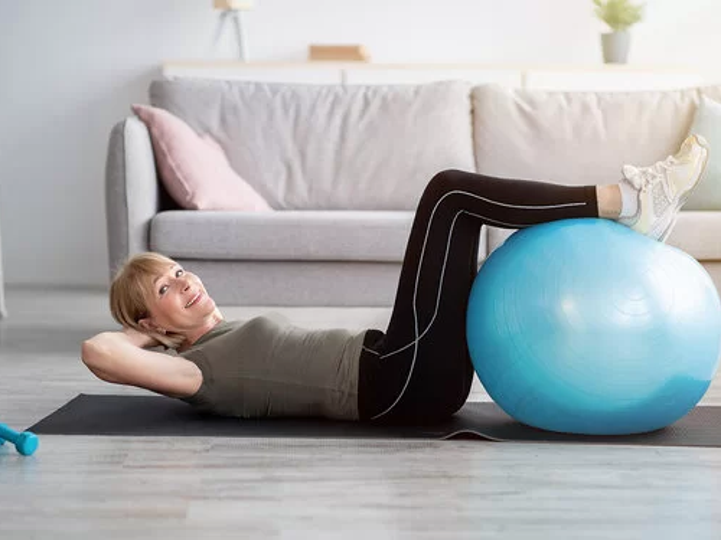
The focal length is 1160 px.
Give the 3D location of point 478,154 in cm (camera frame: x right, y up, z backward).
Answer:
(45, 44, -440)

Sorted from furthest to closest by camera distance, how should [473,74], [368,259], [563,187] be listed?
[473,74] > [368,259] > [563,187]

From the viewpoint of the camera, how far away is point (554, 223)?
2.39 metres

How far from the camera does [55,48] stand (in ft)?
18.8

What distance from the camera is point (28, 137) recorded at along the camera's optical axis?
5.79 m

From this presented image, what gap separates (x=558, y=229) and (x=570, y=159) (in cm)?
200

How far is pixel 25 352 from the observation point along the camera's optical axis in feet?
12.1

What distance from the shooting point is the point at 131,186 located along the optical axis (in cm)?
368

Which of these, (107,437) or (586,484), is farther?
(107,437)

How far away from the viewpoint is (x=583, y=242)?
2312 millimetres

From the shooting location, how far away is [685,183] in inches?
94.9

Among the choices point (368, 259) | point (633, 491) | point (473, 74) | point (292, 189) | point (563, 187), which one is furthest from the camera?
point (473, 74)

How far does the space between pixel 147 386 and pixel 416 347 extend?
56 centimetres

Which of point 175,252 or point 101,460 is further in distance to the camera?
point 175,252

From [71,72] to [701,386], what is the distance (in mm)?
4163

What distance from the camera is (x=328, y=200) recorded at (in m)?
4.28

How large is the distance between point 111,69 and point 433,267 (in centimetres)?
371

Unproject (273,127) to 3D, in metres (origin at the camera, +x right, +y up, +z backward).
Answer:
(-0.33, 0.54, -4.35)

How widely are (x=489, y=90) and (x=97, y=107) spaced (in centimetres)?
221

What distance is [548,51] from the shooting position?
5722 millimetres

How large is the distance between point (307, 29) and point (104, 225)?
1408 millimetres

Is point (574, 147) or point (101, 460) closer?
point (101, 460)

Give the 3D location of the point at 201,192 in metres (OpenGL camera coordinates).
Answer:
(-0.53, 0.26, -3.88)
